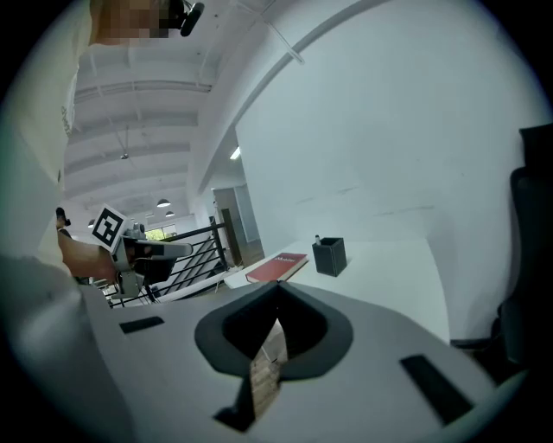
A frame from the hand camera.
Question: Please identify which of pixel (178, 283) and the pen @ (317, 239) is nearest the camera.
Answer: The pen @ (317, 239)

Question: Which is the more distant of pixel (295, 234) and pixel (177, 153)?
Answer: Pixel (177, 153)

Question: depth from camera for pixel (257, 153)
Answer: 1118 millimetres

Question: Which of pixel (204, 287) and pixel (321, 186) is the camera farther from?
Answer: Pixel (204, 287)

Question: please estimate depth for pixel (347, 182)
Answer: 628 millimetres

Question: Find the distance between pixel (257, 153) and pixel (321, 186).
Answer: 709 millimetres

